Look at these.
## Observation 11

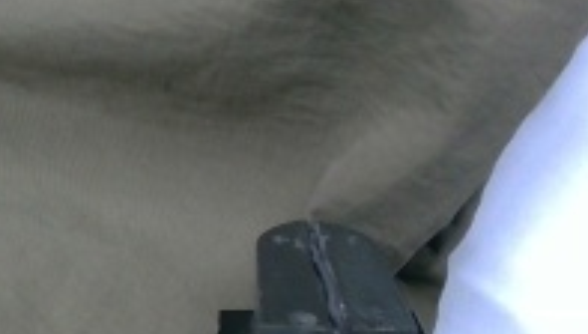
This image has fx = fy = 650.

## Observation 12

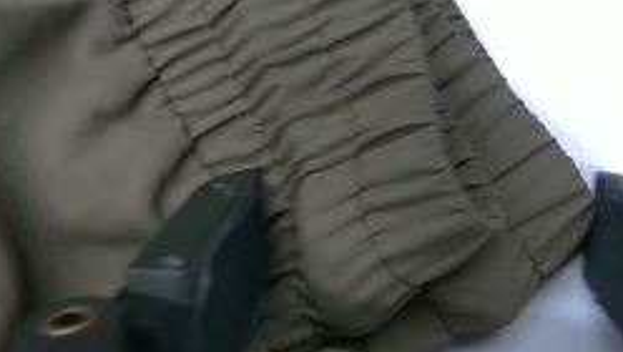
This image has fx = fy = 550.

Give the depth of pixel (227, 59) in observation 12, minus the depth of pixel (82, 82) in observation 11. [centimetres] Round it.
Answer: -3 centimetres
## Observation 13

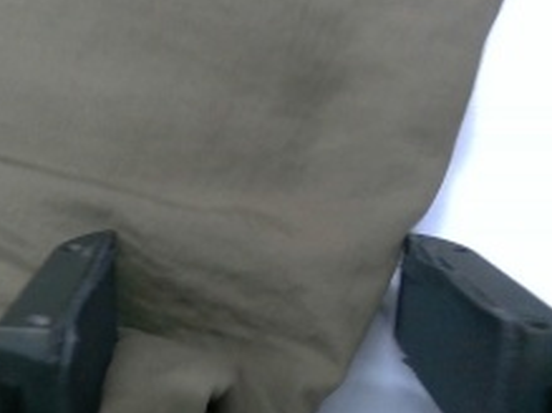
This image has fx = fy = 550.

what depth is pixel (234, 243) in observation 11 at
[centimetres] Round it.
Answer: Roughly 11 centimetres
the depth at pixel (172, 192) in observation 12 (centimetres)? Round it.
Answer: Roughly 10 centimetres
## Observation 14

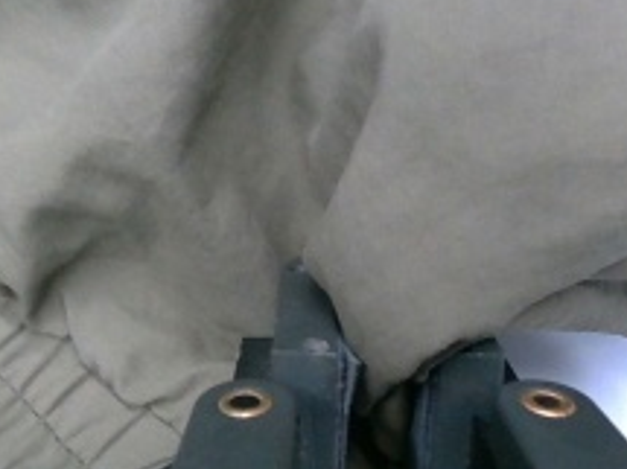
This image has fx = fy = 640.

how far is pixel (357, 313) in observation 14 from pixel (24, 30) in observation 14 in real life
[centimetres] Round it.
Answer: Roughly 11 centimetres
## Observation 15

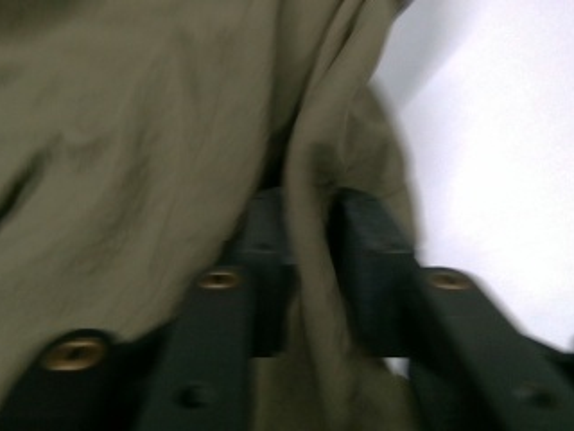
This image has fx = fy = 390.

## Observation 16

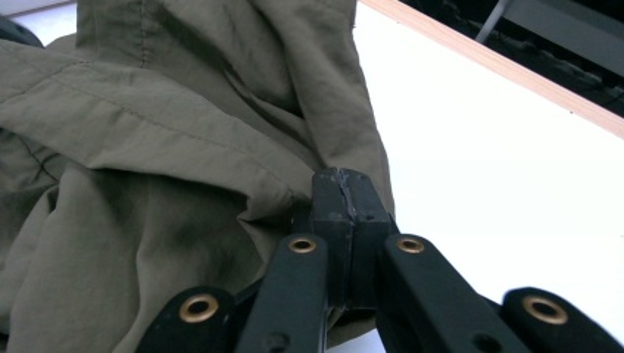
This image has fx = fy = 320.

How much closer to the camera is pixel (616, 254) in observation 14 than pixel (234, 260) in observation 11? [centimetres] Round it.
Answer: 4 centimetres
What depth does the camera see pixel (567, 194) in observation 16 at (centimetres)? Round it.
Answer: Roughly 25 centimetres
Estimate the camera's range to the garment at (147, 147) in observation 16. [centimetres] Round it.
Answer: Roughly 12 centimetres
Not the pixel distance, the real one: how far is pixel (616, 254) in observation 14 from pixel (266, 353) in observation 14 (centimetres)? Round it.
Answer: Roughly 4 centimetres
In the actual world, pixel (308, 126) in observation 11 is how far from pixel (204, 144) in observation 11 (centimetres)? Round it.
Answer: Roughly 2 centimetres
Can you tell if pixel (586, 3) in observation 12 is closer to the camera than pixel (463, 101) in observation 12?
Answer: Nope
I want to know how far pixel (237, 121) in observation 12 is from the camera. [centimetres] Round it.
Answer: Roughly 10 centimetres
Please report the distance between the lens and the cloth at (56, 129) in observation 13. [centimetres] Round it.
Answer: Roughly 13 centimetres
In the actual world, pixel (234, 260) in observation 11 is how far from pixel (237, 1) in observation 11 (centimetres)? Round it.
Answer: Roughly 4 centimetres
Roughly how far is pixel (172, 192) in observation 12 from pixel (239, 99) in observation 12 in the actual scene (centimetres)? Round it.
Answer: Roughly 2 centimetres
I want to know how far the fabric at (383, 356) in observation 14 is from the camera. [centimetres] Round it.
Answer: Roughly 8 centimetres
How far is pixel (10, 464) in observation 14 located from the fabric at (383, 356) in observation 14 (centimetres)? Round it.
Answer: Roughly 8 centimetres
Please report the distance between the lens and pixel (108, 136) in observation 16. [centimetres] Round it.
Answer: Roughly 12 centimetres
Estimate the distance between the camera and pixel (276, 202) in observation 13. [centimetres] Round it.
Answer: Roughly 11 centimetres
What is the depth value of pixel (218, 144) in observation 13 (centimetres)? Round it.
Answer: Roughly 12 centimetres
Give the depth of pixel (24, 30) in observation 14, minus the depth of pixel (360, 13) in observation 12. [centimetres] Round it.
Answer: 5 centimetres
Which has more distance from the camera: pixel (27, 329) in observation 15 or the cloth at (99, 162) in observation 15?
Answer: The cloth at (99, 162) in observation 15
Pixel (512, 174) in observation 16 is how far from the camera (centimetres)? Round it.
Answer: Roughly 25 centimetres
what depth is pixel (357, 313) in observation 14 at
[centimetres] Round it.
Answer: Roughly 8 centimetres
